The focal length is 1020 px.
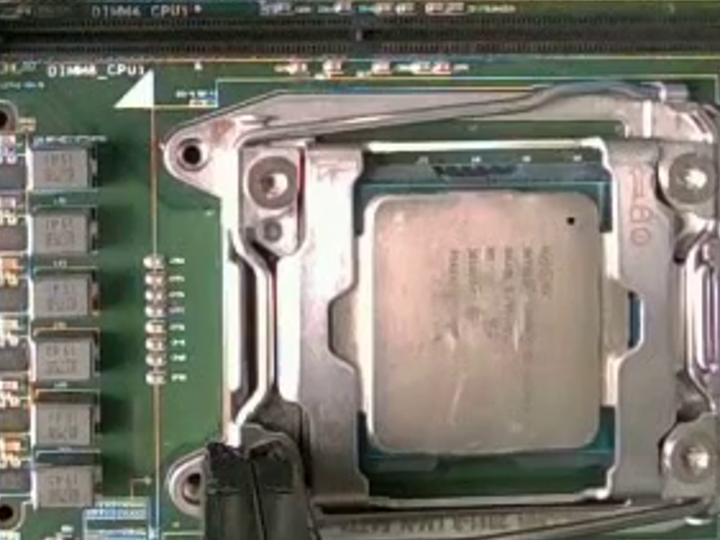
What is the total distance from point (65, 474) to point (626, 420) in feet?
0.307

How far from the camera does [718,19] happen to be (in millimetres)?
181

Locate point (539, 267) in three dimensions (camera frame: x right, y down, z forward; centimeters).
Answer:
(2.9, -0.1, 17.5)

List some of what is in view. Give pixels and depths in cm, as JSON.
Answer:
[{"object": "cpu", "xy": [488, 313], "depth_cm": 17.4}]

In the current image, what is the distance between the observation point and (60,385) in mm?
168

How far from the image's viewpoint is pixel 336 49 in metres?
0.171

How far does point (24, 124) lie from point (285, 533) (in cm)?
8.1

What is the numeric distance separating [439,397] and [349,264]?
2.7 centimetres

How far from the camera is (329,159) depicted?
6.58 inches

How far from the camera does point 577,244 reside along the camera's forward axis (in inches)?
6.91

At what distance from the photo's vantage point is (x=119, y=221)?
0.555 ft

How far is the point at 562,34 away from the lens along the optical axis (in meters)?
0.177

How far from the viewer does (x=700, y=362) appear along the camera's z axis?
7.24 inches

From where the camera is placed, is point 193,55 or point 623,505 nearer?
point 193,55

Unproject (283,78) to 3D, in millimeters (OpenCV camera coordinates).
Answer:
(-13, -33, 171)

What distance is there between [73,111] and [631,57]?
9.6 cm
